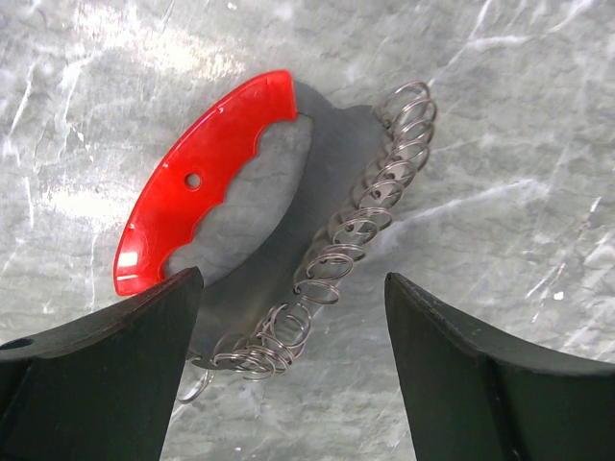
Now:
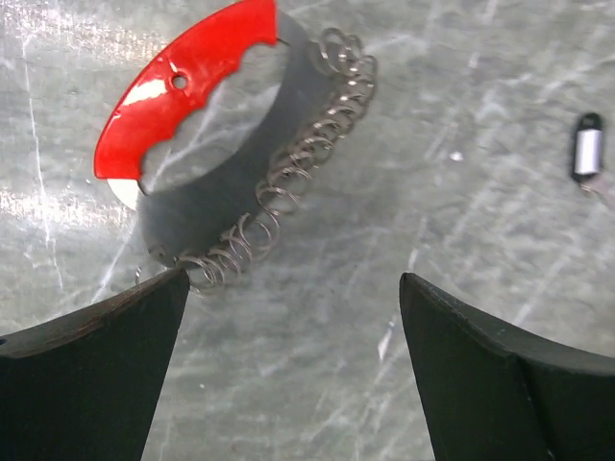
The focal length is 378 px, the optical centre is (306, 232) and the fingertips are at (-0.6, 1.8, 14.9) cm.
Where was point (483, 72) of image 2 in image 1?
[601, 216]
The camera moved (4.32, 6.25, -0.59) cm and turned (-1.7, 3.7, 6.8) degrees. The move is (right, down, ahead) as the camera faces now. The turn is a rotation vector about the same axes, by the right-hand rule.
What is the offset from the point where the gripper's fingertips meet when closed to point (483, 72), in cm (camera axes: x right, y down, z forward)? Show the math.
Same point in image 1: (601, 216)
Lens distortion: small
Corrected for the turn = (601, 216) rotated by (1.7, -3.7, -6.8) degrees = (560, 174)
Disparity in y = 174 - 72 = 102 px
Pixels from centre = 174 - 232 = -58 px
Depth = (focal length * move down - pixels from centre * move ahead) / disparity = (378 * 6.25 - (-58) * (-0.59)) / 102 = (2362.5 - 34.22) / 102 = 2328.28 / 102 = 22.8 cm
Right of the camera ≈ 10.9 cm
Down from the camera ≈ -9.8 cm
Offset = (right, down, depth) - fingertips = (10.9, -9.8, 22.8) - (-0.6, 1.8, 14.9) = (11.5, -11.6, 7.9) cm
Between the fingers? no
